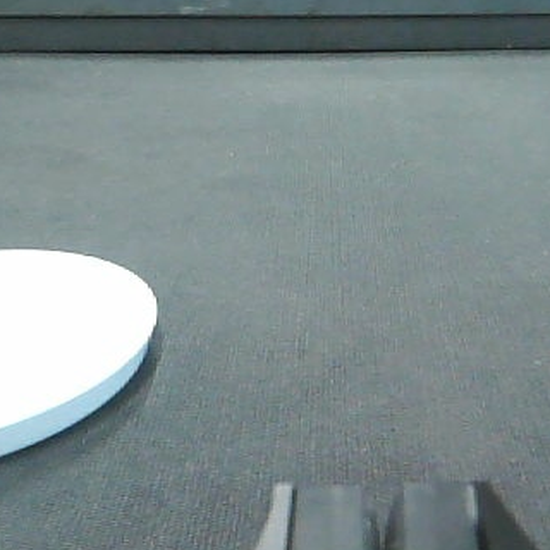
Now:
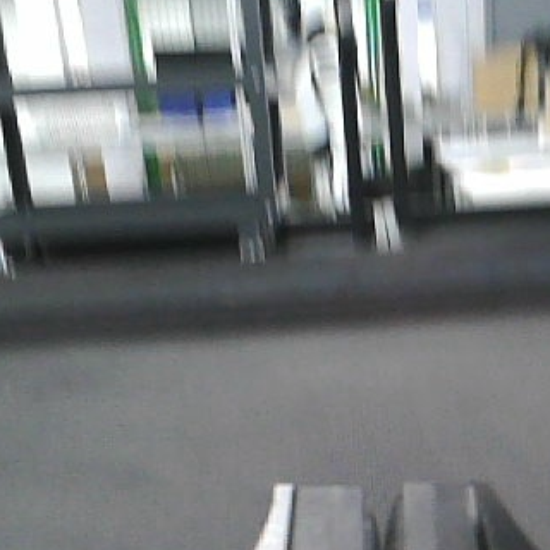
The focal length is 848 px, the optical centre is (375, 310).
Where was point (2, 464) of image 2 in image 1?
out of view
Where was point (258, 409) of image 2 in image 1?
[215, 113]
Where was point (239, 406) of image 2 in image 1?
[194, 109]
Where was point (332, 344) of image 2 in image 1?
[300, 66]
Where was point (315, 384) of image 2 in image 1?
[279, 96]
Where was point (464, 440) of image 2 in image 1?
[441, 145]
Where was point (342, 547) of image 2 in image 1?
on the gripper
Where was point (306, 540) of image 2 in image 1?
on the gripper
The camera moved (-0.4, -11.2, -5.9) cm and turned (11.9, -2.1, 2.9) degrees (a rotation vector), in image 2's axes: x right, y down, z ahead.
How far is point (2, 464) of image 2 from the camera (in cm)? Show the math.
Match in image 1: out of view, so can't triangulate
Depth by eye ~ 80.2 cm
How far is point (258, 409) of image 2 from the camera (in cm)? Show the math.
Match in image 1: (215, 113)
Lens distortion: small
Without the rotation = (215, 113) rotated by (-11.9, 2.1, -2.9) degrees = (246, 300)
Parallax in y = 300 - 409 = -109 px
Pixels from centre = 300 - 310 = -10 px
Depth = (focal length * move down - pixels from centre * move ahead) / parallax = (848 * (-11.2) - (-10) * (-5.9)) / (-109) = (-9497.6 - 59) / (-109) = -9556.6 / (-109) = 87.7 cm
